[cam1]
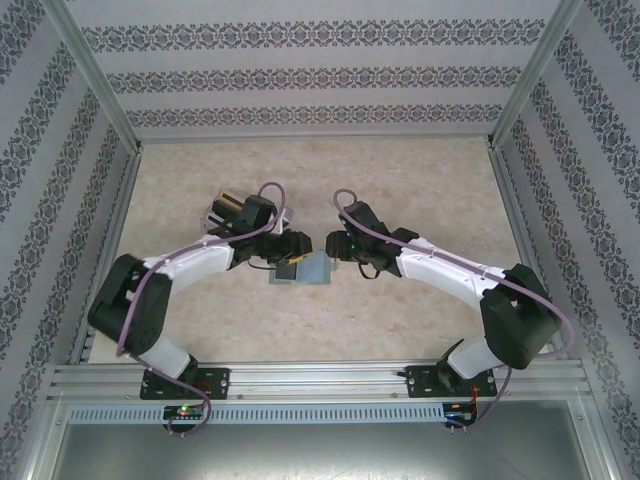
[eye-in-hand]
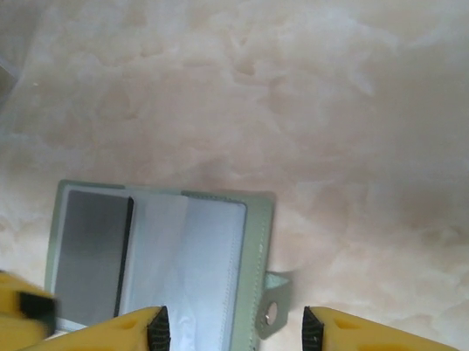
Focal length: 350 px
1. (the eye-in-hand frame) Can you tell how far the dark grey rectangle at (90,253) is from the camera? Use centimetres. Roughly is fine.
23 cm
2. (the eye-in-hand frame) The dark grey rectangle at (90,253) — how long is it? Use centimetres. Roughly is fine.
9 cm
